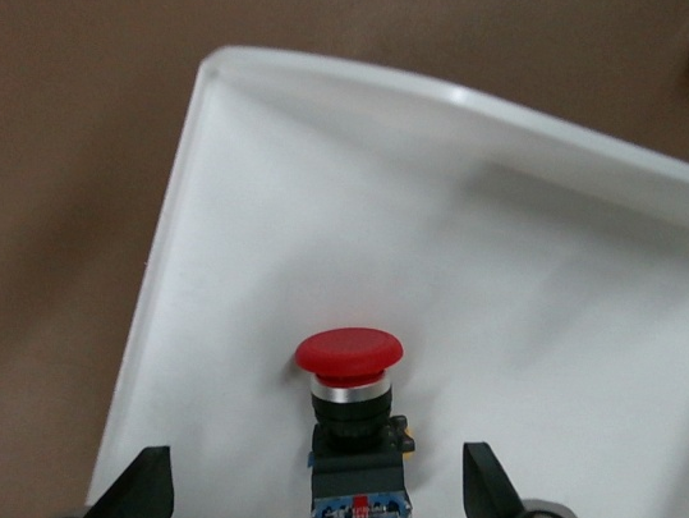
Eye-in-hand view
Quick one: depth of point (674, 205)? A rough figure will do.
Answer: 17 cm
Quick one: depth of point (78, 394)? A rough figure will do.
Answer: 35 cm
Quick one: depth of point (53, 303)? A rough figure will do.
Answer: 34 cm
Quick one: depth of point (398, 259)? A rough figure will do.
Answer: 20 cm
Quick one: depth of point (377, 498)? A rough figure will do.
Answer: 18 cm
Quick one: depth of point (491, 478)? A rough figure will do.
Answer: 12 cm
